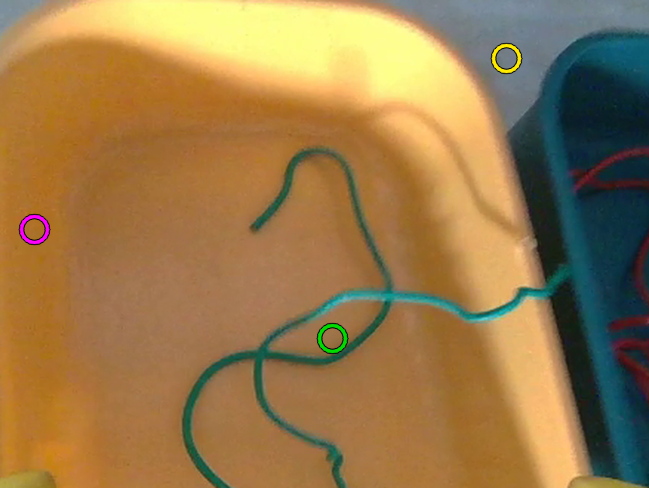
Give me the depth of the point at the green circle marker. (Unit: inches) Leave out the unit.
8.9
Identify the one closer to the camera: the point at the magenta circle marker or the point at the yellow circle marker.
point at the magenta circle marker
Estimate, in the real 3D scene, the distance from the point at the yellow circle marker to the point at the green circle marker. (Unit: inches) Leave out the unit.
7.0
